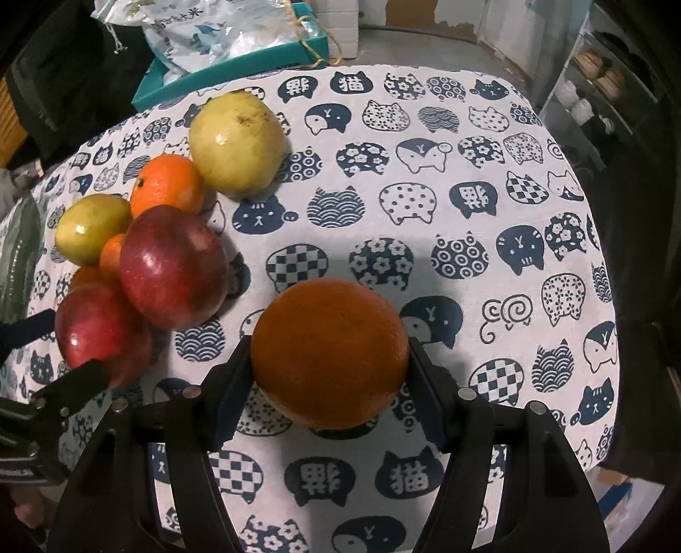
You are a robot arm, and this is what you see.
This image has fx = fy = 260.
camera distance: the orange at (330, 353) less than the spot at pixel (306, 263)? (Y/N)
Y.
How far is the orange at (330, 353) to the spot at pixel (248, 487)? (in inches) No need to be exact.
4
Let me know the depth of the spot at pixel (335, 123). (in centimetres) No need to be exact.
20
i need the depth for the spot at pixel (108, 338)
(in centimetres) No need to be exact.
10
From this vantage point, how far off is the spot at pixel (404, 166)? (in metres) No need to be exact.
0.19
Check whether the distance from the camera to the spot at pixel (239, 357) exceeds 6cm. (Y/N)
Y.
